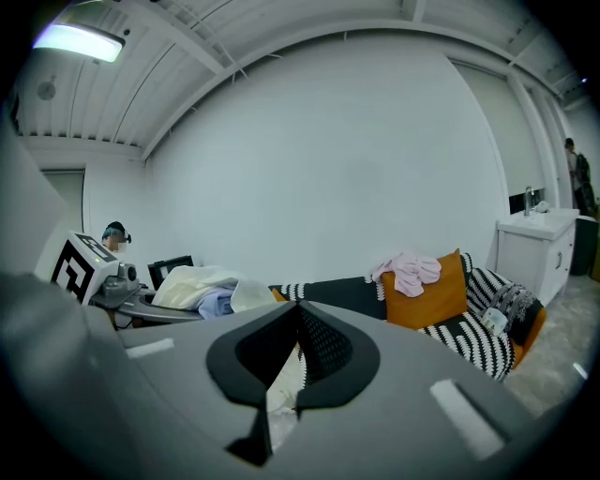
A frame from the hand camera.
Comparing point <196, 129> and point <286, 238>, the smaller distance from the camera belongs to point <286, 238>.
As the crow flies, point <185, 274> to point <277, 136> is 1103 millimetres.
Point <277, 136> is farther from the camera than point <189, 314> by 791 millimetres.
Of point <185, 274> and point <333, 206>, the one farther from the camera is point <333, 206>.
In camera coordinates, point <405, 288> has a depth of 575 millimetres.
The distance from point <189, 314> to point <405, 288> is 791 millimetres.
